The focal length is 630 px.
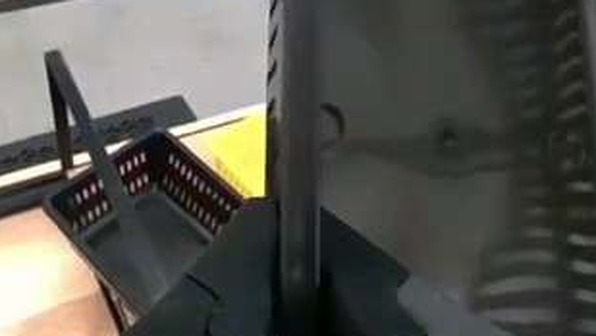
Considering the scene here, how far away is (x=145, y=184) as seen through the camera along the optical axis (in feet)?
1.693

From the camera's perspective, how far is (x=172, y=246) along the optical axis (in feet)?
1.657

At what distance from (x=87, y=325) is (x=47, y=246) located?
7.9cm

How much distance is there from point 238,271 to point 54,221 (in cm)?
43.2

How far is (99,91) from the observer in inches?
69.49

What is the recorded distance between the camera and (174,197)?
0.523 m

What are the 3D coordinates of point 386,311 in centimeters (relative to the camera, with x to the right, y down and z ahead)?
(0.9, 1.5, 6.8)

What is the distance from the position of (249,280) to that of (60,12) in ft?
6.862

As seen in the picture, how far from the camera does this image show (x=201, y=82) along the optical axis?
1893 mm

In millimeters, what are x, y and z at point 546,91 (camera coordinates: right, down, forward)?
(87, -27, 230)

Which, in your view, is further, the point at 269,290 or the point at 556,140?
the point at 556,140

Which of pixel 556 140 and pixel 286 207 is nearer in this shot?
pixel 286 207

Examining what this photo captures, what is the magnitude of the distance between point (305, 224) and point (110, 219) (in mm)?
451

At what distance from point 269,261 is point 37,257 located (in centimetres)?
47.2

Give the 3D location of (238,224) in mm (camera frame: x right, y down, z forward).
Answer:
(-9, 8, 93)

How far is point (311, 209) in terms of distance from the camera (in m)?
0.084

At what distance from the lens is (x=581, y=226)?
0.741 ft

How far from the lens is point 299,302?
8.1 centimetres

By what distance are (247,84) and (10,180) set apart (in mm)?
1442

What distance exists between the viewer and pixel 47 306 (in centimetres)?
47.9
